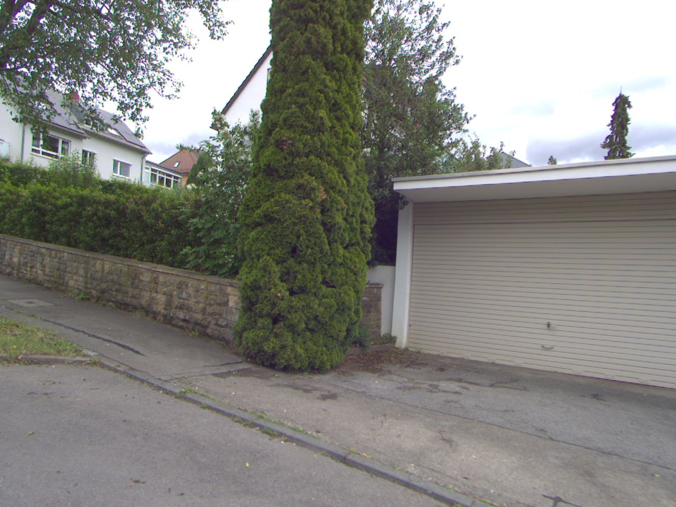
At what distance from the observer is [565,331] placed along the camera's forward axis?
7611mm

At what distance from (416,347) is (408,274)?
148 centimetres

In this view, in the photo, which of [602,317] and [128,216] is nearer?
[602,317]

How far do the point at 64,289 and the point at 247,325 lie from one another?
5722 millimetres

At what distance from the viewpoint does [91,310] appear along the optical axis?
8.27m

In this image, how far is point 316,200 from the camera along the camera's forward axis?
5.97 metres

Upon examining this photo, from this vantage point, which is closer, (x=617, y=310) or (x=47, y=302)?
(x=617, y=310)

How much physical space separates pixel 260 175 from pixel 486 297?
4839 millimetres

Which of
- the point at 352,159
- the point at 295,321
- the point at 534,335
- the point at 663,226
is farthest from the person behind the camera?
the point at 534,335

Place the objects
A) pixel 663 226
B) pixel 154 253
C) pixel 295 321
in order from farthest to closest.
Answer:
1. pixel 154 253
2. pixel 663 226
3. pixel 295 321

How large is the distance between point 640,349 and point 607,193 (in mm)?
2508

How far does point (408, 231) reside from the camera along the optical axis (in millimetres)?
9258

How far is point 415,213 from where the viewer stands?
30.5 ft

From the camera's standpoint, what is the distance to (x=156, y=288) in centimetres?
795

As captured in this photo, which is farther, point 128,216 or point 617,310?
point 128,216

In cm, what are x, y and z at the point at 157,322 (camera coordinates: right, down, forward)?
(-313, 116, 779)

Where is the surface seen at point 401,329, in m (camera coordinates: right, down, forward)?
(1.33, 1.53, 9.15)

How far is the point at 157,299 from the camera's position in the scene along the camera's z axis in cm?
788

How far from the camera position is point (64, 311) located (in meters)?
7.88

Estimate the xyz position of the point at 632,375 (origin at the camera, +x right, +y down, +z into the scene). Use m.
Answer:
(4.79, 1.91, 7.01)

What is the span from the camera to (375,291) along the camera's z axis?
943 cm

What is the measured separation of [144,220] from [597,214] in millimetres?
8034

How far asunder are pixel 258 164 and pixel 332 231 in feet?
4.49
